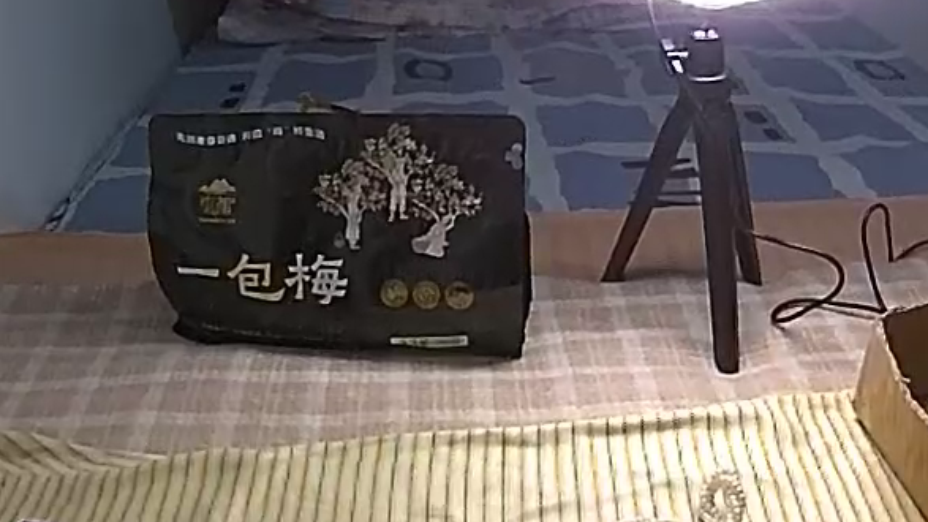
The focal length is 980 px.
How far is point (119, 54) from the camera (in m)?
1.043
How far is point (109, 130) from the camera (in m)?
1.023
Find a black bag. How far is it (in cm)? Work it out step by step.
Location: (342, 247)
Edges: (145, 220), (532, 237)
Span in the image = √((532 − 145)² + (237 − 220)²) = 387 px
Actual span ≈ 24.2 cm
Distance from the camera = focal length × actual span ÷ span in the image = 980 × 24.2 ÷ 387 = 61.3 cm
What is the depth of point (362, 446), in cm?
51.6
